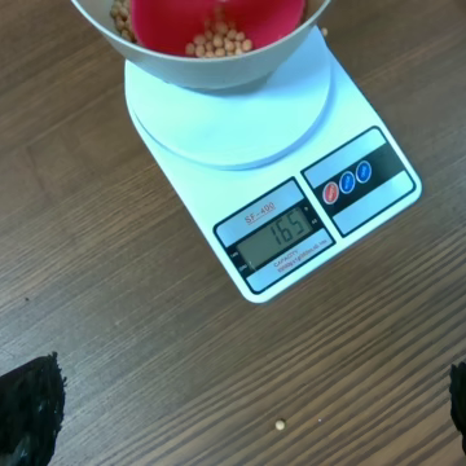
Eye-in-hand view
gripper to the bowl seen at column 198, row 73 move?? left right up down fwd back
Roughly is fine. Reply in plain English.
I can touch the bowl seen at column 198, row 73 with my fingertips by moving 4 cm to the left, 5 cm up and 16 cm forward.
how far to strafe and how far to raise or lower to aim at the pink scoop seen at column 167, row 20
Roughly is fine. Reply in plain English.
Aligning the claw with the pink scoop seen at column 167, row 20 in the end effector's frame takes 6 cm to the left and 8 cm up.
Fingertips to the white scale seen at column 288, row 168: how far? Roughly is fine. Reply in plain English.
The straight-line distance between the gripper tips and the white scale seen at column 288, row 168 is 21 cm.
Is the pink scoop seen at column 167, row 20 beyond where the jaws end up after a 52 cm advance along their pointing direction?
No.
